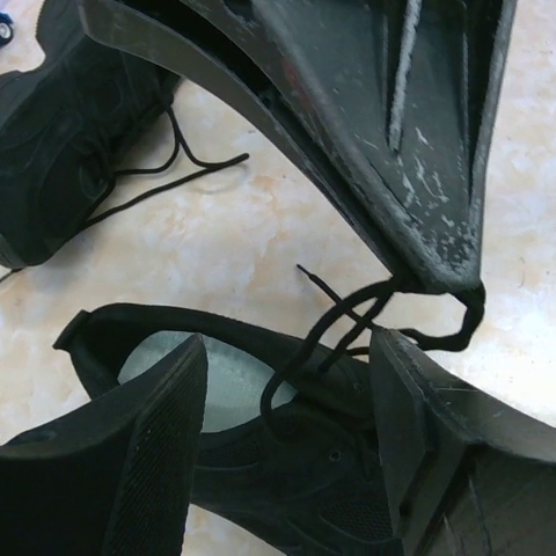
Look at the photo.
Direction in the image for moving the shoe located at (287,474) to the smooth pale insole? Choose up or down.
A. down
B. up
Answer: B
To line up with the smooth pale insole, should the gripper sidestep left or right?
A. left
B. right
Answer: A
